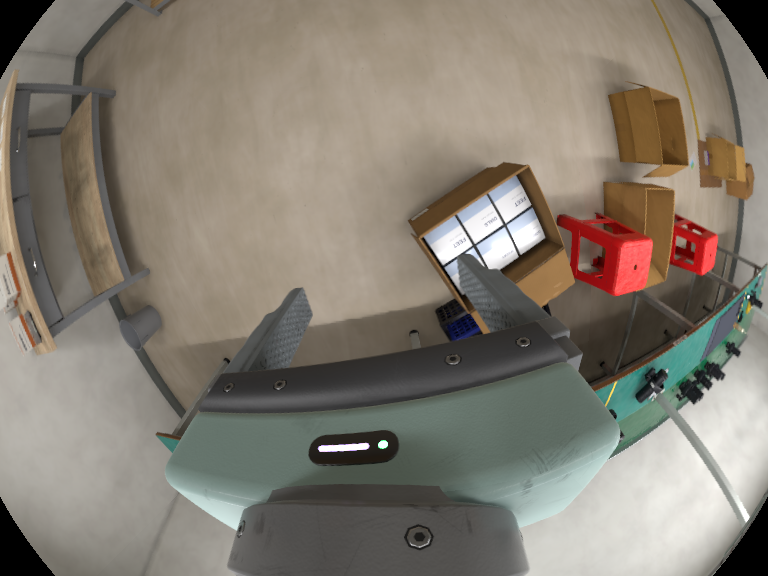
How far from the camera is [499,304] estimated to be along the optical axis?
10.8cm

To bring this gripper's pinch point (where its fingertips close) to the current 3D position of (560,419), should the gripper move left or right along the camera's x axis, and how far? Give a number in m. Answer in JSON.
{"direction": "right", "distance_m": 0.037}

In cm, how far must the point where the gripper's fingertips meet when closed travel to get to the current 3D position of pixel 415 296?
115.4

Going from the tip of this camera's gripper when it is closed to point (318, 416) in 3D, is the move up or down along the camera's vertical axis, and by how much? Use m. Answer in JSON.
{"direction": "down", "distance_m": 0.032}

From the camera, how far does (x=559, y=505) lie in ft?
0.14

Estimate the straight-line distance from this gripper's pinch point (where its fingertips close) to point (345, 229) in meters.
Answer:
1.06

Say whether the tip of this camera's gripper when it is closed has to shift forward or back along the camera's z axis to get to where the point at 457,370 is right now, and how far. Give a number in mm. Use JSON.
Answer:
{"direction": "back", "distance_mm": 123}

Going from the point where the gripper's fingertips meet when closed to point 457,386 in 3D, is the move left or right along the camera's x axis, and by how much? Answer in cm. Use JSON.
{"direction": "right", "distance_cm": 1.9}

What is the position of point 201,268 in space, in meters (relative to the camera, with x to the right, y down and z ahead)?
(-1.047, -0.112, 1.259)

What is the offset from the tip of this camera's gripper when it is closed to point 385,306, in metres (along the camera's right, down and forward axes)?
(0.009, 0.096, 1.164)

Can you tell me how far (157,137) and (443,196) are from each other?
5.409 feet

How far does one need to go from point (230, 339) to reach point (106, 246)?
103.8 cm

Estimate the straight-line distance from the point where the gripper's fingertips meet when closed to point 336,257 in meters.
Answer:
1.09

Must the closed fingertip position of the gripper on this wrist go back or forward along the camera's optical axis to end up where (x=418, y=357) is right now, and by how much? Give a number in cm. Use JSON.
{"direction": "back", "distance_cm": 11.5}

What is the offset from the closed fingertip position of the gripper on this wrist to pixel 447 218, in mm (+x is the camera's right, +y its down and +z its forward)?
(199, -215, 599)

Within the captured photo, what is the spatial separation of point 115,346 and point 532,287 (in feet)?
8.79

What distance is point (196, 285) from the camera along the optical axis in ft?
4.26

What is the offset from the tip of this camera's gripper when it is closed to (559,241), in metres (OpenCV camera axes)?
(0.665, -0.175, 0.648)

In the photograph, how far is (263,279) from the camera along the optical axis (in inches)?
50.73

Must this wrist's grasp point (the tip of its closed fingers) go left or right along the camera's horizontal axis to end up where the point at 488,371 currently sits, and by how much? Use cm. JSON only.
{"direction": "right", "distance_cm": 2.7}
